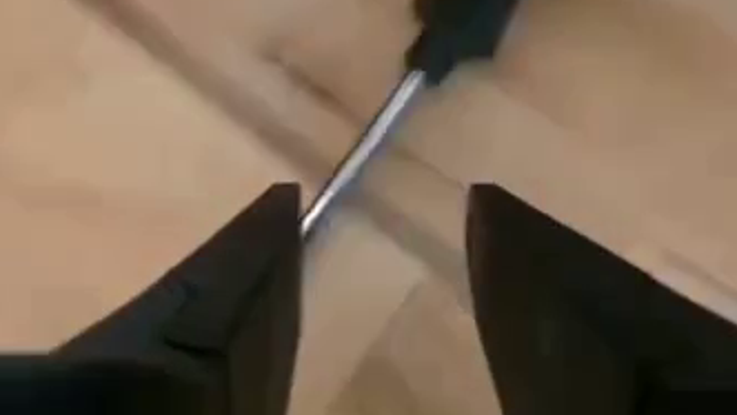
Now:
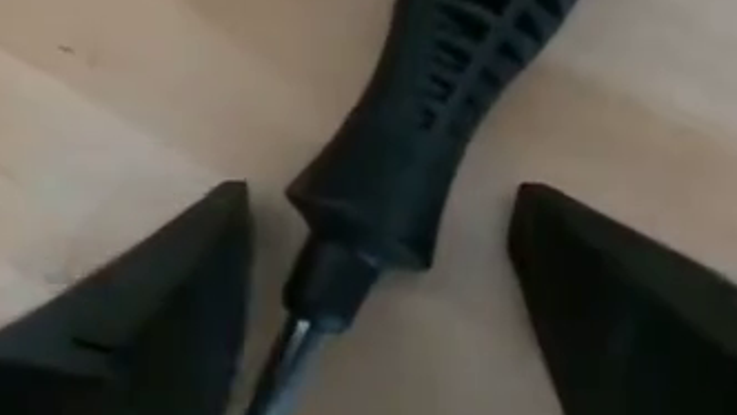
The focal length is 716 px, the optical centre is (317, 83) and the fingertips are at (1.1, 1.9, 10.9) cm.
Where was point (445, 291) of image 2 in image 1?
[504, 87]
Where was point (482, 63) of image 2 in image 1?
out of view
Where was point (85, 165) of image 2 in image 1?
out of view
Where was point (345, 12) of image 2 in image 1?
out of view
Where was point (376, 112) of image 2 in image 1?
out of view
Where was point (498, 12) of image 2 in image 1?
out of view
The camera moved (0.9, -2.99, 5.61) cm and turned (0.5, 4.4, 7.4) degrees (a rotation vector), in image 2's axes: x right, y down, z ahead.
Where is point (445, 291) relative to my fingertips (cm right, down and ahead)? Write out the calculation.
Match in image 1: (504, 87)
Lens distortion: small
Corrected for the turn = (504, 87) rotated by (-0.5, -4.4, -7.4) degrees = (446, 73)
Disparity in y = 73 − 291 = -218 px
Pixels from centre = 73 − 83 = -10 px
Depth = (focal length × move down − pixels from centre × move ahead) ÷ disparity = (716 × (-2.99) − (-10) × 5.61) ÷ (-218) = (-2140.84 − (-56.1)) ÷ (-218) = -2084.74 ÷ (-218) = 9.6 cm
Right of the camera = (x − centre x) × depth ÷ focal length = (445 − 317) × 9.6 ÷ 716 = 1.7 cm
Down from the camera = (y − centre y) × depth ÷ focal length = (291 − 83) × 9.6 ÷ 716 = 2.8 cm
From the fingertips = (right, down, depth) − fingertips = (1.7, 2.8, 9.6) − (1.1, 1.9, 10.9) = (0.6, 0.9, -1.3) cm
If I closed now, would that point be between the fingertips? yes
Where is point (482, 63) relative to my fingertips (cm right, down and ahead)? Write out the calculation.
Match in image 1: out of view, so can't triangulate
Depth ≈ 9.2 cm
Right of the camera = (x − centre x) × depth ÷ focal length = (482 − 317) × 9.2 ÷ 716 = 2.1 cm
Down from the camera = (y − centre y) × depth ÷ focal length = (63 − 83) × 9.2 ÷ 716 = -0.3 cm
From the fingertips = (right, down, depth) − fingertips = (2.1, -0.3, 9.2) − (1.1, 1.9, 10.9) = (1.0, -2.2, -1.7) cm
If I closed now, would that point be between the fingertips? no
